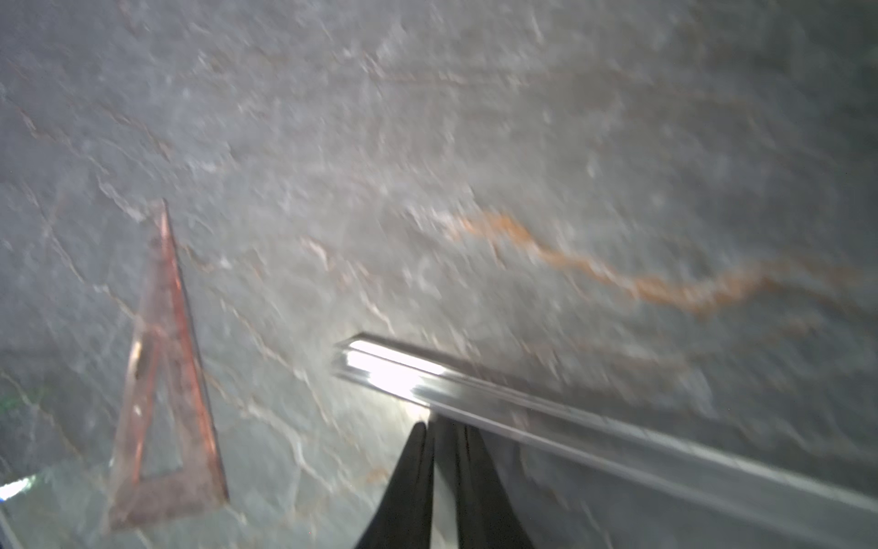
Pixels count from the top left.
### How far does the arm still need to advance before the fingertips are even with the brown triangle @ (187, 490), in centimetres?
1.0 centimetres

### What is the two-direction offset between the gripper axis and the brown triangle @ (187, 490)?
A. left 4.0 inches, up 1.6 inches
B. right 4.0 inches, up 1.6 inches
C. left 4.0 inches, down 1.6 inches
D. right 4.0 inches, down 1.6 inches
C.

